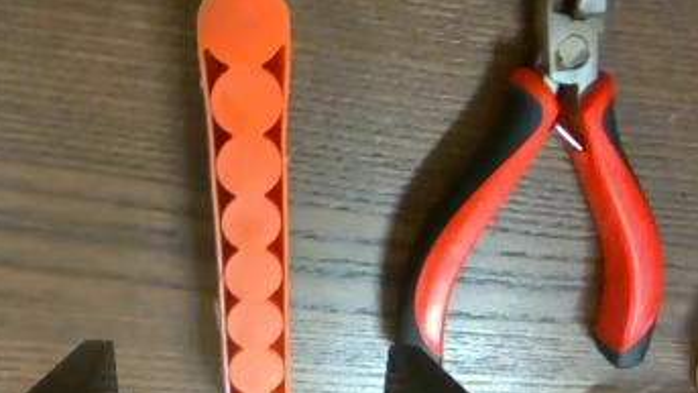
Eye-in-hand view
- Depth reading at the point at column 308, row 66 (centimetres)? A rough figure will do.
- I'd estimate 16 cm.
- Need depth of the point at column 76, row 157 from the camera. (in centimetres) A rough figure will do.
- Roughly 15 cm from the viewpoint.
- Estimate the camera's range to the point at column 78, row 184. (in centimetres) A rough figure will do.
- Looks like 15 cm.
- How far is the point at column 424, row 194 from the point at column 302, row 174 (centimetres)? A rough figure will do.
- Looks like 3 cm.
- How distant is the point at column 357, row 367 from the point at column 78, row 184 (centimetres)? A rough figure will do.
- Roughly 9 cm in a straight line.
- From the camera, how far is the point at column 401, row 11 (centimetres)? A rough figure will do.
- Maybe 16 cm.
- At what distance from the camera does the point at column 357, row 367 appear (centimetres)? A rough figure will do.
- Close to 19 cm.
- From the camera, how far is the point at column 302, row 174 (centimetres)? A rough figure will do.
- Approximately 17 cm.
